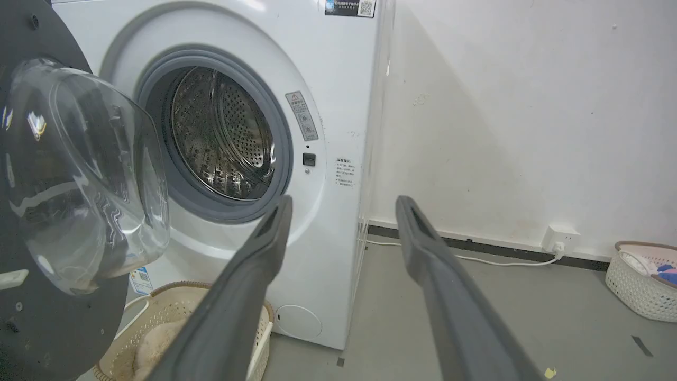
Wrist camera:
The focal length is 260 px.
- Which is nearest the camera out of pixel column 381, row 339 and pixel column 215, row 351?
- pixel column 215, row 351
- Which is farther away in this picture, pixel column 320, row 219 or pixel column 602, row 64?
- pixel column 602, row 64
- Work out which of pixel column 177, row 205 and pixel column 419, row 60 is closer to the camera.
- pixel column 177, row 205
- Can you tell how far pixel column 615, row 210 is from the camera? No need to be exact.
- 84 cm
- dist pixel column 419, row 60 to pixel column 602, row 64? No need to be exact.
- 51 cm
